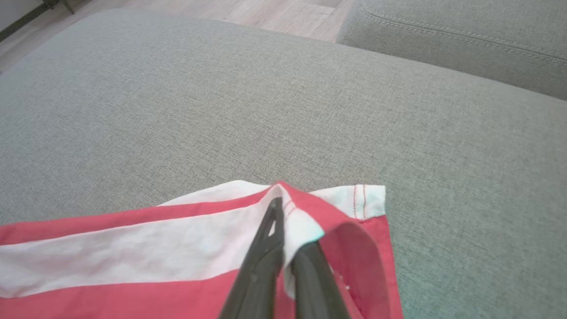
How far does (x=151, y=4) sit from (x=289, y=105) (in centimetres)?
157.0

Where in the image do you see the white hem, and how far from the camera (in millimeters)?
(361, 202), 145 millimeters

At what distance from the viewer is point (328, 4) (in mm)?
1064

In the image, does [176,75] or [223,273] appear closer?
[223,273]

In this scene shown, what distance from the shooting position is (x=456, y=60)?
1.079ft

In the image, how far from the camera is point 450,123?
0.18 meters

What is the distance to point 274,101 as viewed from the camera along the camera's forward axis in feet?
0.72

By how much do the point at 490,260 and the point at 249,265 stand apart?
0.14m

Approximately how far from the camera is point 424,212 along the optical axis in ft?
0.47

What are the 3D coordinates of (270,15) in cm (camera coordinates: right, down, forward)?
(-5.3, -60.9, 108.7)

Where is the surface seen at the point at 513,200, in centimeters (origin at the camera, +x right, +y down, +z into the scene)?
(14.1, 2.5, 14.2)

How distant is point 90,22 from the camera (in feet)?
1.38

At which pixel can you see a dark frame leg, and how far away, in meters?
(65, 3), 1.439 meters

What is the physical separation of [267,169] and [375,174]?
0.07 metres

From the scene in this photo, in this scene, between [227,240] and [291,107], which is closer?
[227,240]

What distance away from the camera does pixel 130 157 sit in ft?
0.67

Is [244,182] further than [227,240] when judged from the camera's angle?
Yes

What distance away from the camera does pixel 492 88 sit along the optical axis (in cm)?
21.1

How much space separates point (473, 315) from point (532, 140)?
138 mm
